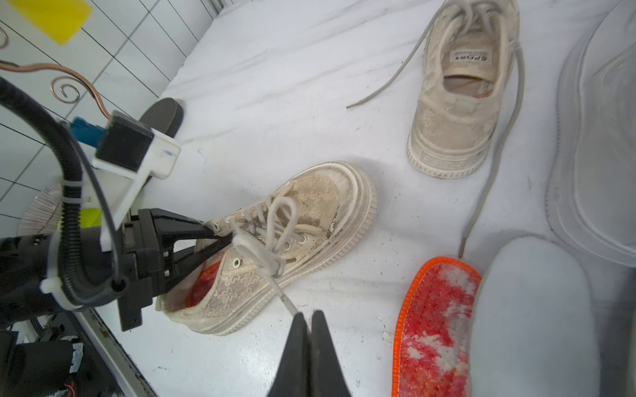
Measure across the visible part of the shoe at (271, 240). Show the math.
Physical size ≈ 24.0 cm
Opposite edges: (167, 314), (365, 174)
Size in the image = √((365 − 167)² + (314 − 174)²) = 242 px
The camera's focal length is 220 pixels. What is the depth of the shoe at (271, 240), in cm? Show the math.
Depth = focal length × physical size ÷ size in the image = 220 × 24.0 ÷ 242 = 21.8 cm
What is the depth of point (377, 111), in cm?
32.0
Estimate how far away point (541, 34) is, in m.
0.281
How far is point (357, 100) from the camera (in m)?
0.340
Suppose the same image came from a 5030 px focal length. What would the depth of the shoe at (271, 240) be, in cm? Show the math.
Depth = focal length × physical size ÷ size in the image = 5030 × 24.0 ÷ 242 = 498.8 cm
